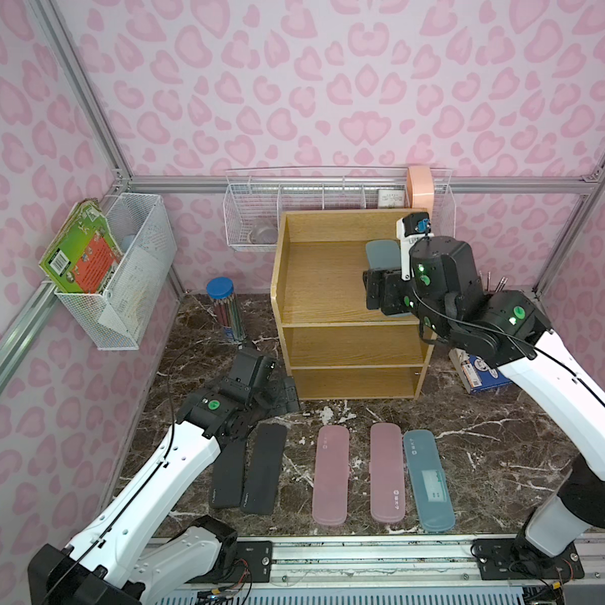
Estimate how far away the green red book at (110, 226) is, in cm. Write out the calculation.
Physical size ≈ 13.0 cm
Edges: (98, 199), (123, 253)
Size in the image = sqrt((123 - 98)^2 + (253 - 199)^2) = 60 px
Focal length ≈ 380 px
Distance from the camera = focal length * physical size / size in the image = 380 * 13.0 / 60 = 82.3 cm
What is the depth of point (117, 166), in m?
0.915
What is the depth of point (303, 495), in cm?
83.6
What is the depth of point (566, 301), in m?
1.150
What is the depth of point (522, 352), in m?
0.407
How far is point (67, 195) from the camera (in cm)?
78.4
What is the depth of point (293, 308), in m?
0.760
